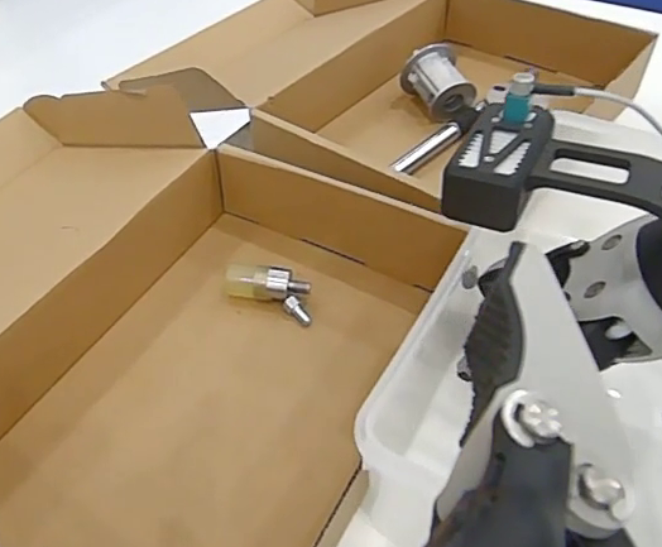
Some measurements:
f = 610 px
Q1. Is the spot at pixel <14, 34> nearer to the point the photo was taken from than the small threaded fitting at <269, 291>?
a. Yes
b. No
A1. b

